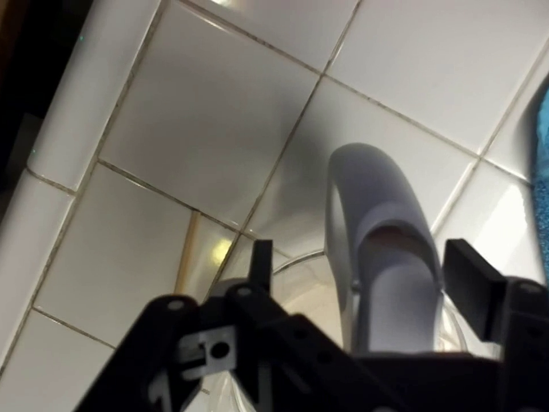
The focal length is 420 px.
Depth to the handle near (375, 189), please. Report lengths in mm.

151

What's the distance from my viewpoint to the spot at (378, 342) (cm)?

12.6

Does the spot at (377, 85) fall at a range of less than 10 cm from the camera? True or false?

false

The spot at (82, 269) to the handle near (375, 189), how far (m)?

0.211

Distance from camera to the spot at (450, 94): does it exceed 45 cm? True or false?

false

